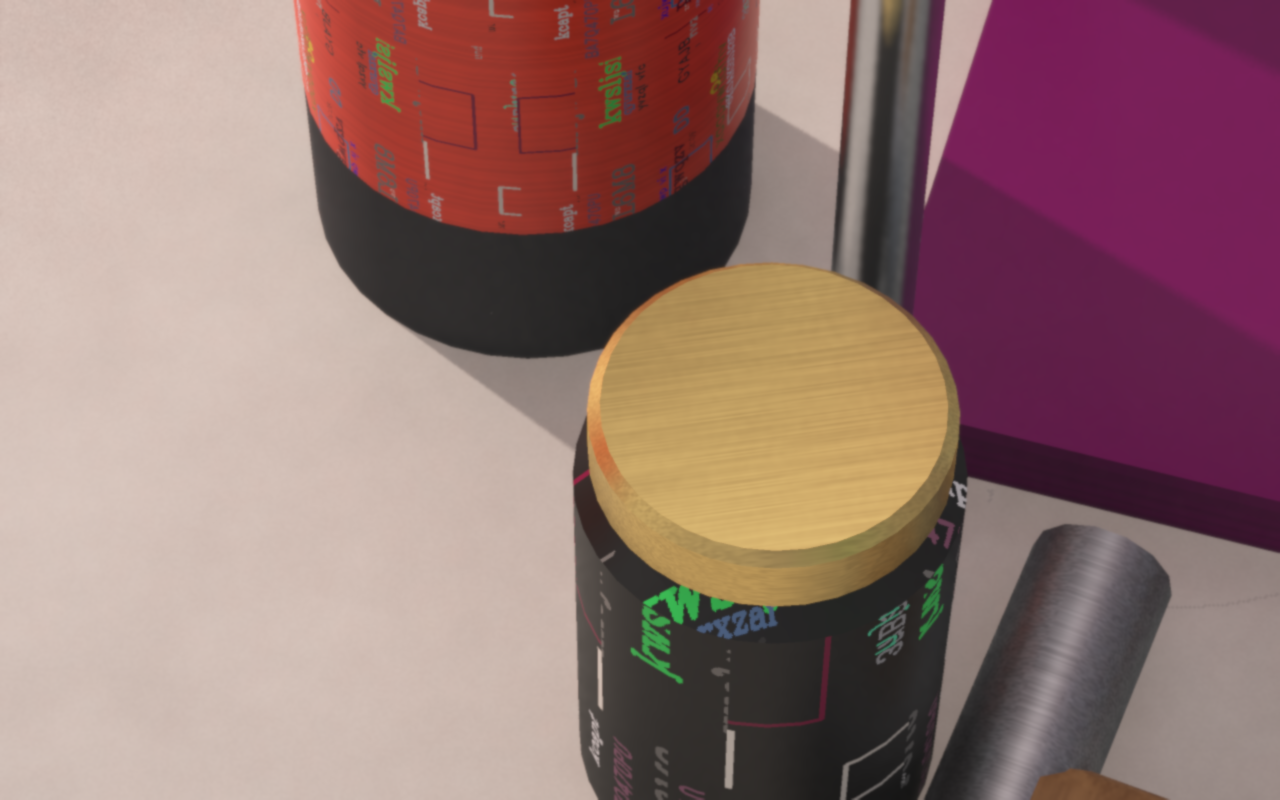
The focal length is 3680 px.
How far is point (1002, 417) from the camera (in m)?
0.691
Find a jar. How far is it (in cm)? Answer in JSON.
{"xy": [766, 543], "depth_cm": 56.6}
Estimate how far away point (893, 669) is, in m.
0.599
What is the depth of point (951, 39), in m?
0.766
